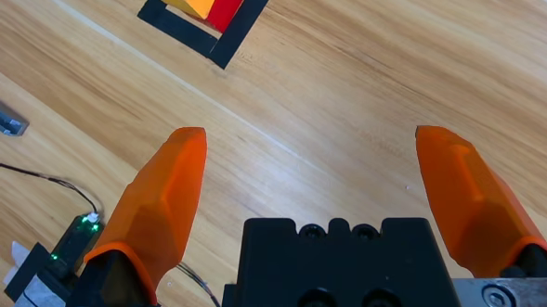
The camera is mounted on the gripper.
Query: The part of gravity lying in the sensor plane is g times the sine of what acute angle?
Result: around 11°
